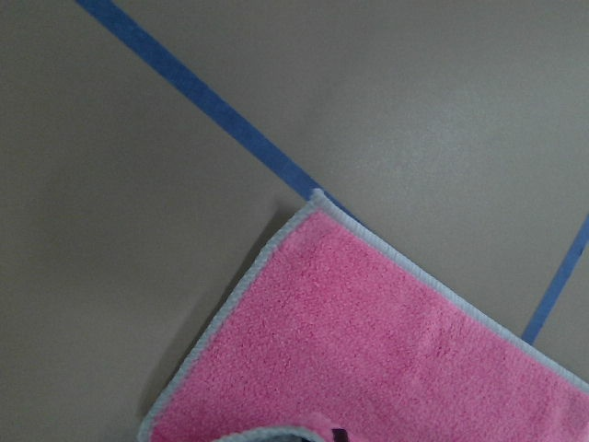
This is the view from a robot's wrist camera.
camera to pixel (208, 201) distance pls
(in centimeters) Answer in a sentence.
The range from the camera to pixel (208, 201) is 18.9 centimeters.
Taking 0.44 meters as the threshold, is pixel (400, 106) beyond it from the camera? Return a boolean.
false
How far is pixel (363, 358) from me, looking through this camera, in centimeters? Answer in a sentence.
The z-distance from the camera to pixel (363, 358) is 21.2 centimeters.
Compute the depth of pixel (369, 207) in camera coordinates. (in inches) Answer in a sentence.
The distance between the lens and pixel (369, 207) is 8.4 inches.
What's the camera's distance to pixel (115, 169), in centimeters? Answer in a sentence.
The depth of pixel (115, 169) is 17.7 centimeters.
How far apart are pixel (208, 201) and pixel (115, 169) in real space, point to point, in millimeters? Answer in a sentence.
The direct distance between pixel (208, 201) and pixel (115, 169) works out to 40 millimeters.
